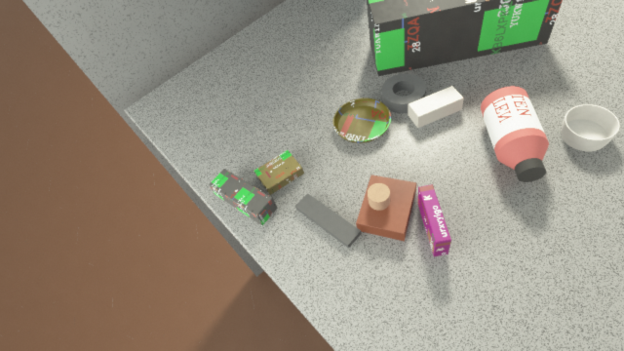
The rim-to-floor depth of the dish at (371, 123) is 0.010 m.
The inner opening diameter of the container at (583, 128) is 0.055 m.
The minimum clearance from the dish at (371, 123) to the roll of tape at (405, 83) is 0.005 m.
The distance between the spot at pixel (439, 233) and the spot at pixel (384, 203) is 0.071 m.
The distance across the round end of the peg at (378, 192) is 0.026 m.
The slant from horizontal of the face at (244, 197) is 0°.
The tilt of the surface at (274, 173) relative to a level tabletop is 0°.
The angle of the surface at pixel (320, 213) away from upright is 90°.
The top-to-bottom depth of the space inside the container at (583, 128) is 0.023 m.
